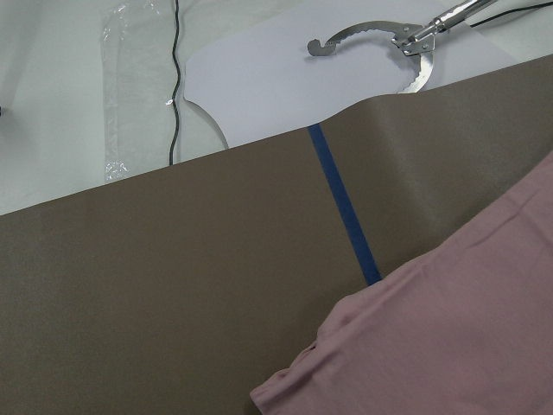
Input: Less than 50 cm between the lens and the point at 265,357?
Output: yes
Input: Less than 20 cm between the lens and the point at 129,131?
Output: no
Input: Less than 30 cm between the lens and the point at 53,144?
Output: no
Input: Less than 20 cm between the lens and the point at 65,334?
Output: no
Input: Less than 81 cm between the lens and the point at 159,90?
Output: yes
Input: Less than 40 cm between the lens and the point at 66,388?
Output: yes
